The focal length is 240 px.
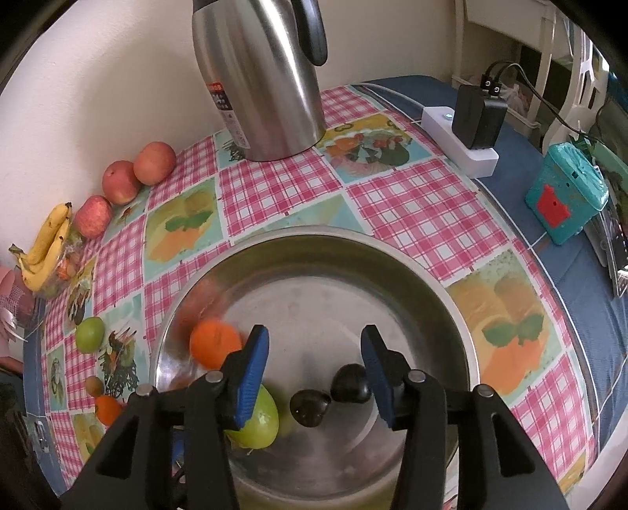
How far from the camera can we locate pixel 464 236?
18.7cm

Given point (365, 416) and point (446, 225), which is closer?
point (365, 416)

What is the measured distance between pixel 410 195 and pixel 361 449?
22.5 cm

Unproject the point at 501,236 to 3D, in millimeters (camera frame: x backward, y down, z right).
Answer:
(-179, -33, 182)

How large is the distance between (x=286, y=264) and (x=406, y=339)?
0.357ft

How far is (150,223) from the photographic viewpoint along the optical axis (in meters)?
0.271

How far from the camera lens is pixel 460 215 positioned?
7.71 inches

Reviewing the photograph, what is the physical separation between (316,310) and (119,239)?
0.322 metres

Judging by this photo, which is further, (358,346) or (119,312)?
(119,312)

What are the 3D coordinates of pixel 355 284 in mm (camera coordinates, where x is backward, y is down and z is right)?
(-182, 11, 32)

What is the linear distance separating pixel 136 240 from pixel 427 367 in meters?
0.360

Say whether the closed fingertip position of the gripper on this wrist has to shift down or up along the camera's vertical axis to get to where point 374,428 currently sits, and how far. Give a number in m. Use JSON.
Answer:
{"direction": "down", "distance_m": 0.075}

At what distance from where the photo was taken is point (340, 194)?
0.228 meters

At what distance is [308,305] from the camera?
187mm

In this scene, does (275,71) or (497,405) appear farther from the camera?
(275,71)

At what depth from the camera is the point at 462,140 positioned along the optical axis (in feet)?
0.655

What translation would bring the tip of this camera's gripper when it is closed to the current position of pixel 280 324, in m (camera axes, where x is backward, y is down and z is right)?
(-0.056, 0.006, -0.026)

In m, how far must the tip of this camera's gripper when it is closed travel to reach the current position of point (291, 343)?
0.055

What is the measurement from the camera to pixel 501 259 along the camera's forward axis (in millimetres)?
170

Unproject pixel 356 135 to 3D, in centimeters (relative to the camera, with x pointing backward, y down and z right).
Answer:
(-26.9, -17.1, 5.5)

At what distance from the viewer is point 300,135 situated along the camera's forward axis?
254 millimetres

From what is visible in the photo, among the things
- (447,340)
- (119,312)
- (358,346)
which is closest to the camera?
(447,340)

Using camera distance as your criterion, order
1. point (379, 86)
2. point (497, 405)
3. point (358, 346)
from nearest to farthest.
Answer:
point (497, 405)
point (358, 346)
point (379, 86)

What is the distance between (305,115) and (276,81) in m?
0.059

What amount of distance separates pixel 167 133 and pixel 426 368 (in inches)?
18.89

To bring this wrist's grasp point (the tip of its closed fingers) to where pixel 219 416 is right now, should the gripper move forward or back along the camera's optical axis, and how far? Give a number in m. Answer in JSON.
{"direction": "back", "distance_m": 0.067}

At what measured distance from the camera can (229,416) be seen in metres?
0.063
